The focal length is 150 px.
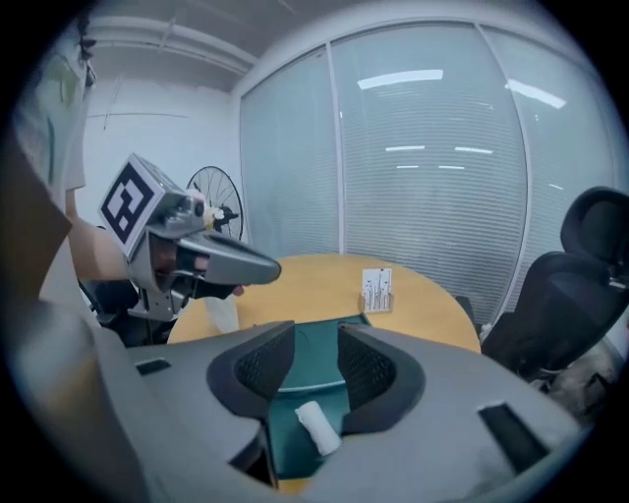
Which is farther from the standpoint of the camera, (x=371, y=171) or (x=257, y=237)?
(x=257, y=237)

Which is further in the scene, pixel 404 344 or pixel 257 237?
pixel 257 237

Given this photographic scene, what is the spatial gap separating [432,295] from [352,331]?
22.85 inches

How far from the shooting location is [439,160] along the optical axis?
571 millimetres

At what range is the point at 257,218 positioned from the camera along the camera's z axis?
149.0 centimetres

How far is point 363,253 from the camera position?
0.951 metres

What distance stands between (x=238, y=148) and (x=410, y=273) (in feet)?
6.606

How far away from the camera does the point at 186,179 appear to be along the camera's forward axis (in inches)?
42.66

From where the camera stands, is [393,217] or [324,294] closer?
[324,294]

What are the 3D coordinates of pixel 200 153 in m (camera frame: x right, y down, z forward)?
(-1.159, -0.975, 1.113)

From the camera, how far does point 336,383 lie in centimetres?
18.0

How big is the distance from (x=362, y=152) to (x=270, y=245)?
113.6 centimetres

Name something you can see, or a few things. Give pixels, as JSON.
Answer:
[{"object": "roll", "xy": [317, 428]}]

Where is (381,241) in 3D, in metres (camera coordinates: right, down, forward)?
(0.409, -0.056, 0.864)

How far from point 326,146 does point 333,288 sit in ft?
2.984

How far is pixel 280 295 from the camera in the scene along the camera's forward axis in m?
0.549

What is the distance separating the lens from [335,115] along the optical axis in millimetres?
782

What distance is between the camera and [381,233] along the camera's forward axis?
85.3 cm
